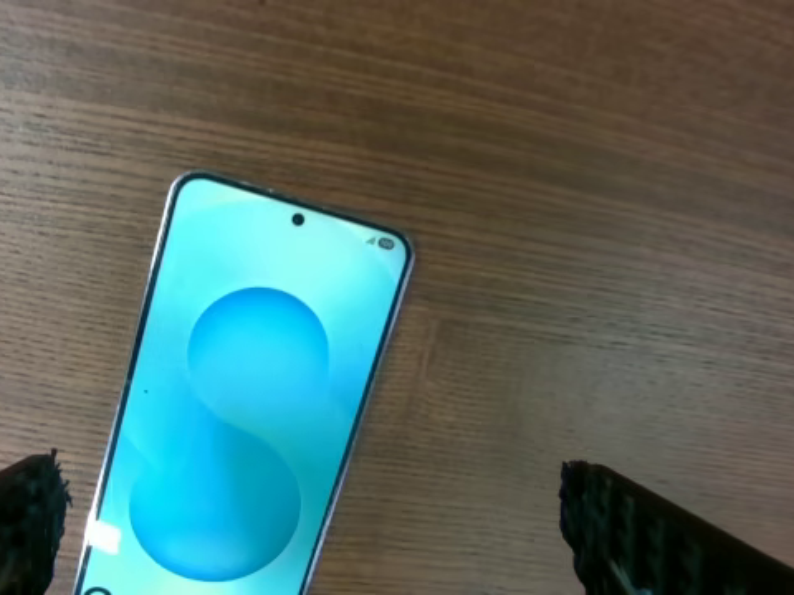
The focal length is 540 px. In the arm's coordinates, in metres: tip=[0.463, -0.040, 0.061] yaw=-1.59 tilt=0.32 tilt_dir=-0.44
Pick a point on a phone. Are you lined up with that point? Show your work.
Phone: at (277, 283)
Where the gripper would land: (290, 376)
Offset right in the image ~ -0.004 m
Offset up in the image ~ 0.029 m
Image right, in the arm's axes = (cos(yaw), sin(yaw)) = (cos(-1.59), sin(-1.59)) = (-0.019, -1.000)
Image up, in the arm's axes = (-sin(yaw), cos(yaw)) = (1.000, -0.019)
Move = offset right * image right + offset up * image up = -0.004 * (-0.019, -1.000) + 0.029 * (1.000, -0.019) = (0.029, 0.003) m
New position = tip + move = (0.463, -0.040) + (0.029, 0.003) = (0.492, -0.037) m
Distance to move = sqrt(0.029**2 + 0.003**2) = 0.029 m
Lined up (within 0.02 m)? 0.029 >= 0.02, so no
